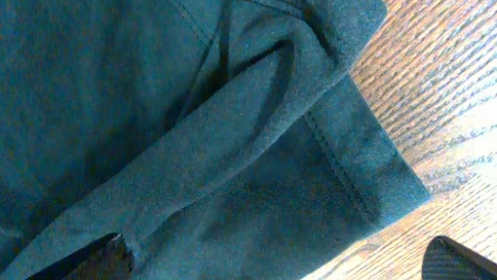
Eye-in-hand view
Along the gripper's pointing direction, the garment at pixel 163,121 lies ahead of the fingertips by 7.1 centimeters.
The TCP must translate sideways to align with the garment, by 5.3 centimeters to the left.
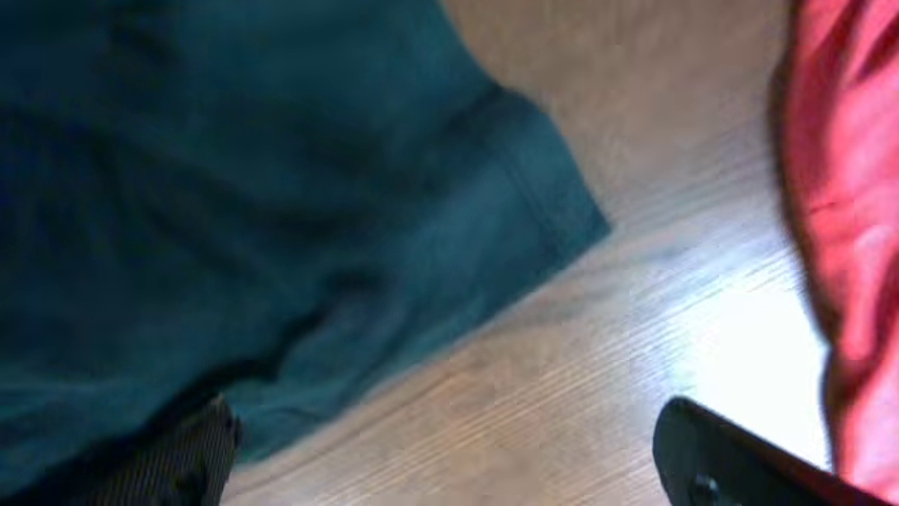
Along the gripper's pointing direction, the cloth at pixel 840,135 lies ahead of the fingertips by 9.6 centimeters.
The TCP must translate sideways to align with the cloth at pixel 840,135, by 14.3 centimeters to the right.
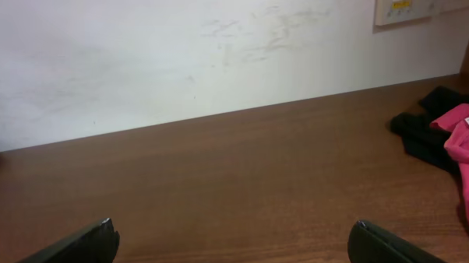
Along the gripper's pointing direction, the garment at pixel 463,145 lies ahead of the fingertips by 23.5 centimeters.
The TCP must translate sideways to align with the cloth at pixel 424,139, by 28.3 centimeters to the right.
